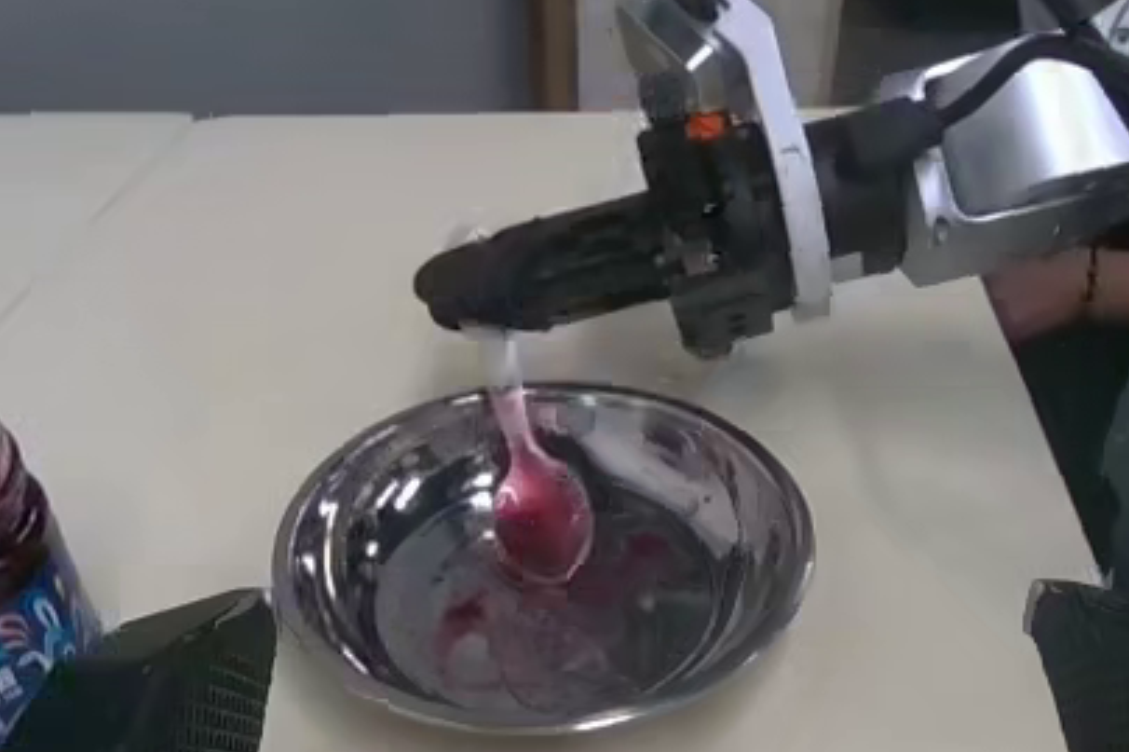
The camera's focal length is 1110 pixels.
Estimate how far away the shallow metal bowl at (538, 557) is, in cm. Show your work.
True span ≈ 13.5 cm
Edges: (278, 557), (811, 557)
Apparent span = 811 - 278 = 533 px
Depth = focal length · true span / apparent span = 1110 · 13.5 / 533 = 28.1 cm
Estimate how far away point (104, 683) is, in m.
0.075
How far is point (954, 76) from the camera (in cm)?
29.3
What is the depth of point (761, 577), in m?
0.284
